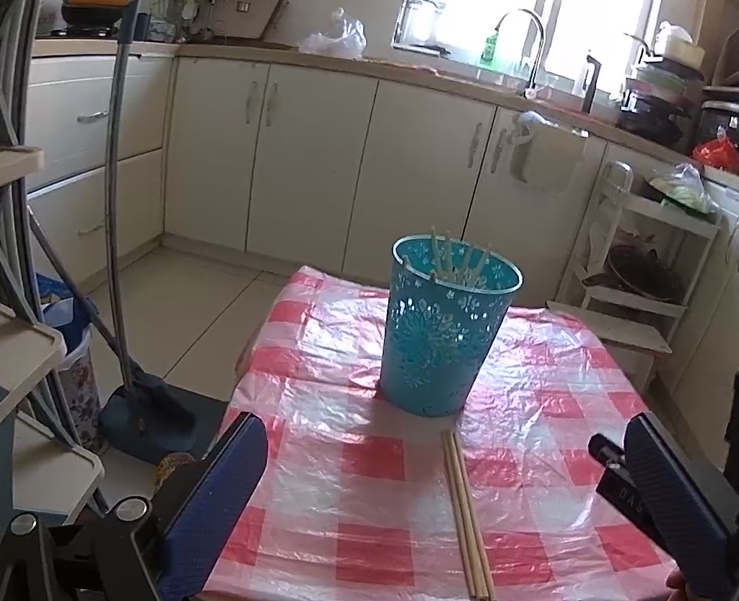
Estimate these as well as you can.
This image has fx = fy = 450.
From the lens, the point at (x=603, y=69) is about 1.57 metres away.
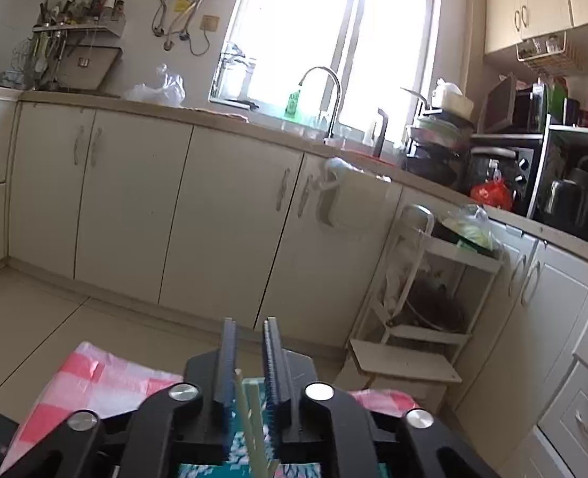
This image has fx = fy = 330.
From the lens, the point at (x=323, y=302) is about 1.19 metres away.
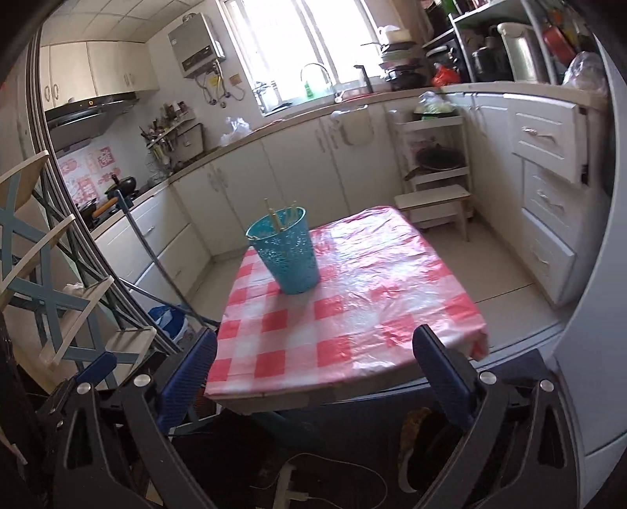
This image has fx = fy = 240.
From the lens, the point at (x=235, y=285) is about 0.64 metres away.
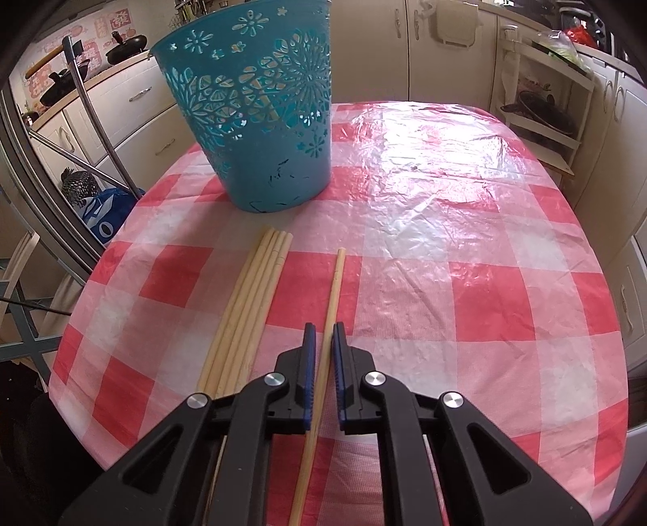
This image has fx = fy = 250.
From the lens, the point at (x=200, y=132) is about 0.14 metres away.
